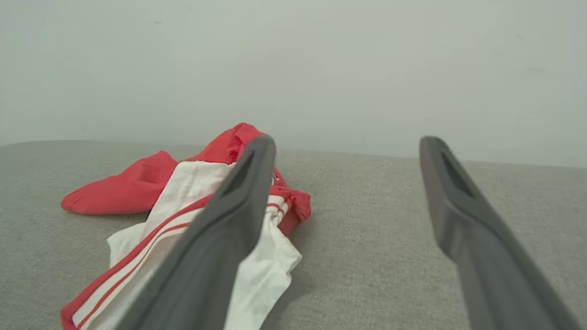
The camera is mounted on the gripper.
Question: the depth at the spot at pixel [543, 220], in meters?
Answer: 0.315

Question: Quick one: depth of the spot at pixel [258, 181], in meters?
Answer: 0.097

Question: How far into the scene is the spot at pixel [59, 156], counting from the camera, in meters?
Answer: 0.595

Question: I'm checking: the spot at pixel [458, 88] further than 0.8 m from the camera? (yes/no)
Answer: No

